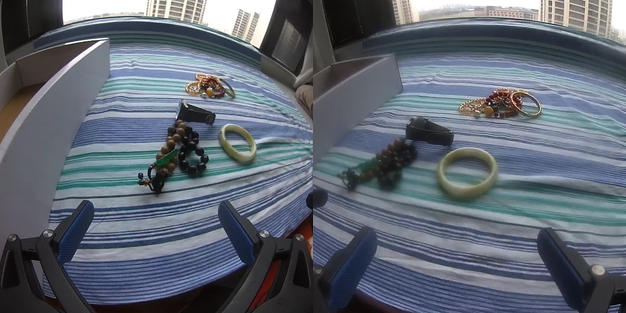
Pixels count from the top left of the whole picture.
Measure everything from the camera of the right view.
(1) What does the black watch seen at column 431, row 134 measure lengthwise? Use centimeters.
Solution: About 7.1 cm
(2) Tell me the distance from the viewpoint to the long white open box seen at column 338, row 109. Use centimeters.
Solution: About 30.9 cm
